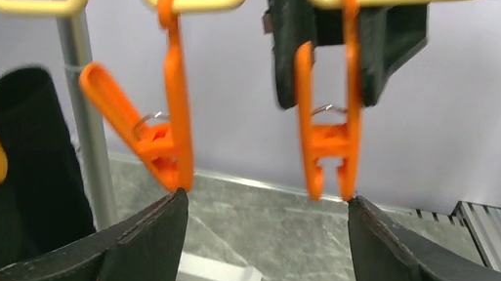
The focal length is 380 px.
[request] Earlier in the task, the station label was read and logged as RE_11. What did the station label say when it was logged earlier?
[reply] The station label was logged as RE_11.
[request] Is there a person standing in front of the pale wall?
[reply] No, nobody is visible.
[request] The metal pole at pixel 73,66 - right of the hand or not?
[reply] No
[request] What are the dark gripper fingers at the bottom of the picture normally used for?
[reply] They are normally used for grasping and holding objects.
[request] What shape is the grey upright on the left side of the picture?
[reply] It is a long, straight, narrow pole shape.
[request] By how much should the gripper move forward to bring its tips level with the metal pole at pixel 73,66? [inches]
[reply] That'd be 6.7 in.
